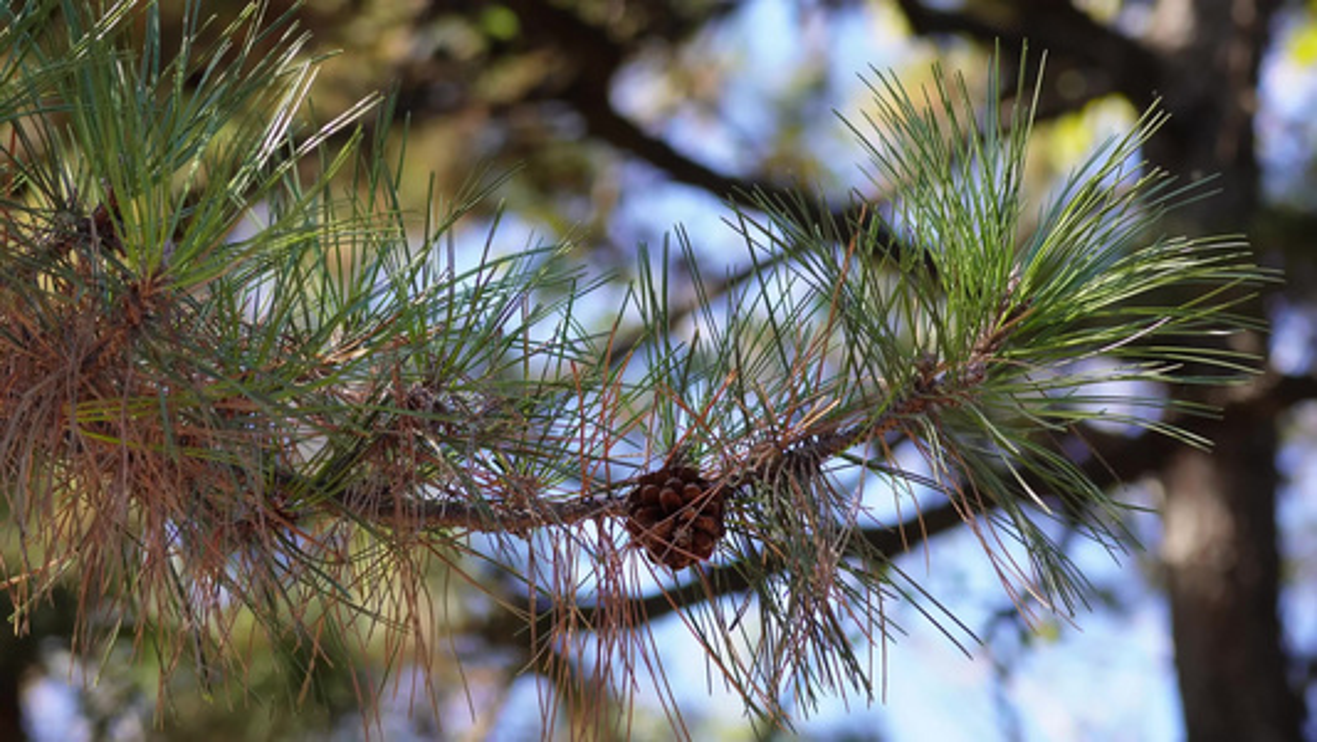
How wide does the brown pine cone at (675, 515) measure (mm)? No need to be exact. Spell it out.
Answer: Forty-seven millimetres.
